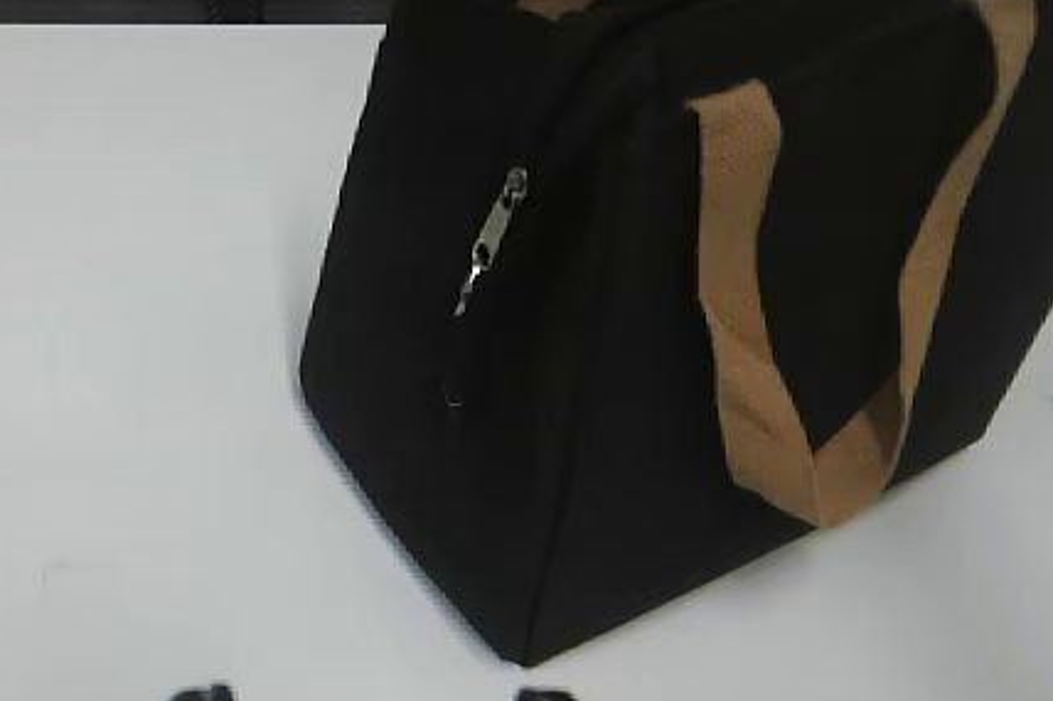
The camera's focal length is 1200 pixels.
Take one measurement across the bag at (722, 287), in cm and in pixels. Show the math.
Actual size ≈ 24.7 cm
Endpoints: (343, 194), (1021, 361)
Apparent size = √((1021 - 343)² + (361 - 194)²) = 698 px
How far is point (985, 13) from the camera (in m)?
0.307
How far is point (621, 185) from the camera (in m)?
0.288
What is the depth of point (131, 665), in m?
0.405
